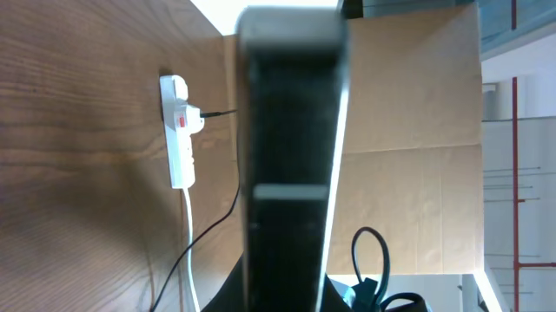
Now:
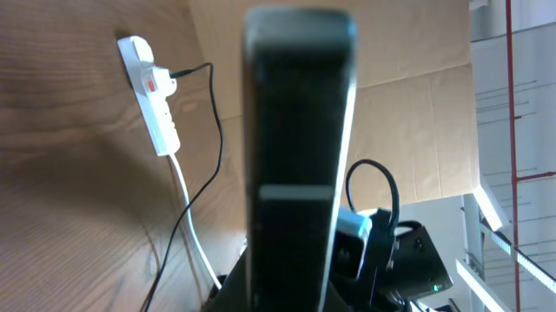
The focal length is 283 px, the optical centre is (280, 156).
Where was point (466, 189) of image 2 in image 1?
[468, 268]
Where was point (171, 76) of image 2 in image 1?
[201, 116]
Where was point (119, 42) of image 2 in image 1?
[161, 79]
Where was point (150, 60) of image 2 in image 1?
[185, 98]
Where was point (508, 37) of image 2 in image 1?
[514, 122]
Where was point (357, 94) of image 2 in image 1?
[369, 156]
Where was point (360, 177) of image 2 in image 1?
[362, 238]
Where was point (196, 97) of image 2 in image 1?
[216, 136]
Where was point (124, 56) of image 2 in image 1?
[163, 92]
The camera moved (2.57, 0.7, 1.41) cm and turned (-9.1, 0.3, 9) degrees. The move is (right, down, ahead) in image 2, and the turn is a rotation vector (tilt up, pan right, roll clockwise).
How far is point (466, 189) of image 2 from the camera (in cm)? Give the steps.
Same point in image 1: (468, 268)
Lens distortion: small
Corrected for the turn = (468, 268) rotated by (9.1, -0.3, -9) degrees = (470, 190)
Disparity in x = 470 - 466 = 4 px, too small to triangulate
Estimated depth ≈ 92.3 cm
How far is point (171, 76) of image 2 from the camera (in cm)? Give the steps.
Same point in image 1: (201, 116)
Lens distortion: small
Corrected for the turn = (201, 116) rotated by (9.1, -0.3, -9) degrees = (188, 82)
Disparity in x = 188 - 171 = 17 px
Pixels from centre = 188 - 280 = -92 px
Depth = (focal length · move right - pixels from centre · move ahead) / disparity = (283 · 2.57 - (-92) · 1.41) / 17 = (727.31 - (-129.72)) / 17 = 857.03 / 17 = 50.4 cm
